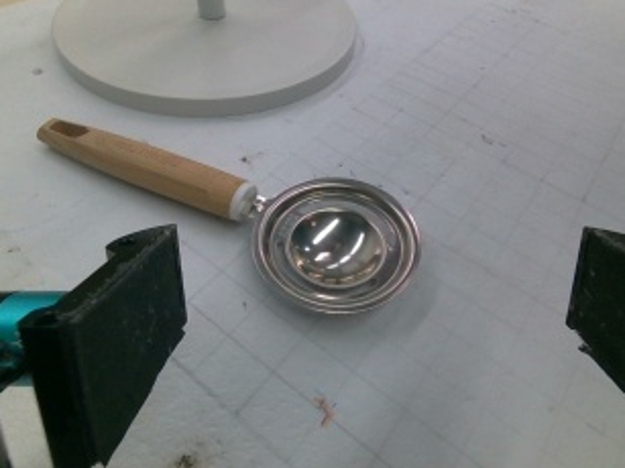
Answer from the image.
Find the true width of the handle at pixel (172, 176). 20 mm
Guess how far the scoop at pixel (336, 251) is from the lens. 194 mm
